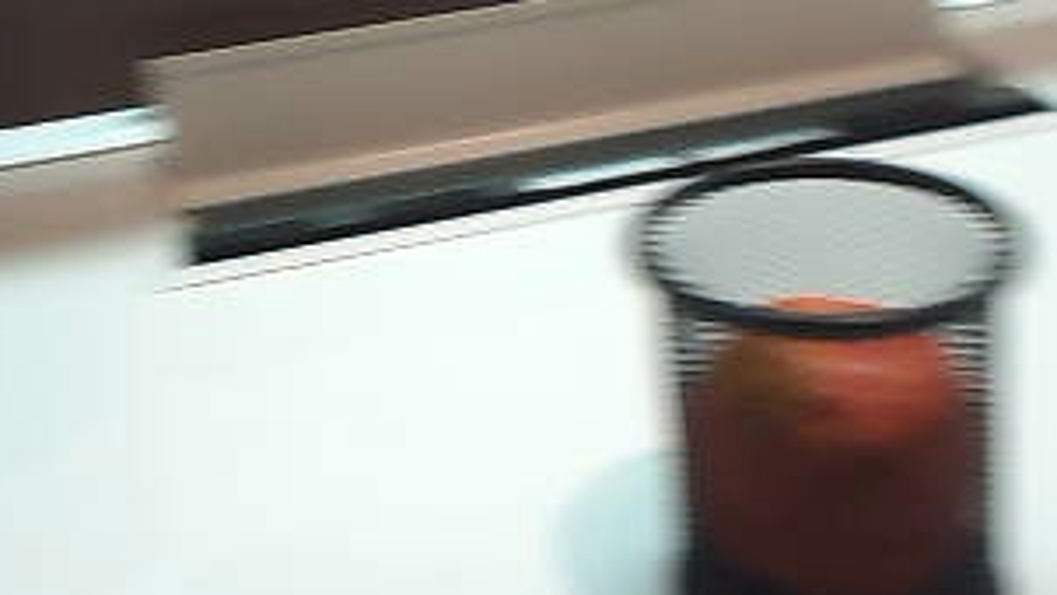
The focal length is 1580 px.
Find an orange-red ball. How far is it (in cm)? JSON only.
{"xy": [831, 439], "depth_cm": 35.0}
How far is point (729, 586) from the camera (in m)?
0.377
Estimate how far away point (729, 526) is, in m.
0.371
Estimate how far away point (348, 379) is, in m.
0.518
